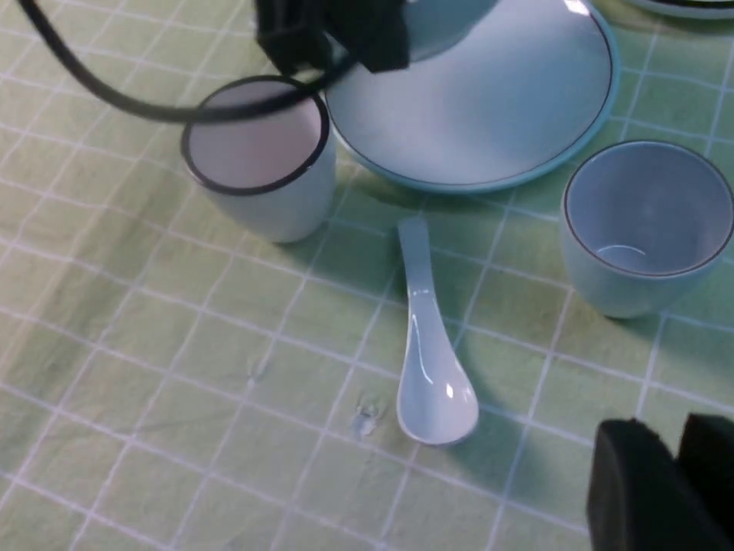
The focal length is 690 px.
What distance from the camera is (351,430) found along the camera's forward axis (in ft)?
1.170

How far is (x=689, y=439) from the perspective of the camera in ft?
0.333

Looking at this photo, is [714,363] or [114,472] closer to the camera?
[714,363]

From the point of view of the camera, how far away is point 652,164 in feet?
1.067

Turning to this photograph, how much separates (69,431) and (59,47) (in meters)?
0.291

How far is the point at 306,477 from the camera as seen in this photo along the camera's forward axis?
1.147 ft

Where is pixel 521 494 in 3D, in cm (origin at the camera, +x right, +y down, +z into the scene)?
(7.4, 10.5, 32.8)

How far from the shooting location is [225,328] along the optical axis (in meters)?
0.397

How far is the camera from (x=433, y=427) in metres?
0.334

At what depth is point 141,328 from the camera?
40.6 cm

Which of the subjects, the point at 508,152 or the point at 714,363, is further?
the point at 508,152

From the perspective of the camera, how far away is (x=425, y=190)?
0.398 meters

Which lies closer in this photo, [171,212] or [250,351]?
[250,351]

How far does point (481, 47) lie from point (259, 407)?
272mm

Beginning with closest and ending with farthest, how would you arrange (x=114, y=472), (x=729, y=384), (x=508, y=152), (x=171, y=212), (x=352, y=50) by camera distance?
(x=352, y=50), (x=729, y=384), (x=114, y=472), (x=508, y=152), (x=171, y=212)

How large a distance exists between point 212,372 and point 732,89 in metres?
0.350

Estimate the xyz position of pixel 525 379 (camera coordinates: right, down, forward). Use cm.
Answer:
(8.2, 5.4, 35.4)

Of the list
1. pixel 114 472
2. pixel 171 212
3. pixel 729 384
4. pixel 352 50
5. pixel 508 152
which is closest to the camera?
pixel 352 50

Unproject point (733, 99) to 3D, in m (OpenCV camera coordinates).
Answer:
(0.221, -0.106, 0.411)

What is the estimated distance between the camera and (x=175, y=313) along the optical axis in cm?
40.8

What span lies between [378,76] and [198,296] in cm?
18.2

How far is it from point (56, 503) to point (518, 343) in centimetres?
25.3

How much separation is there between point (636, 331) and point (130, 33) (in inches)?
16.26
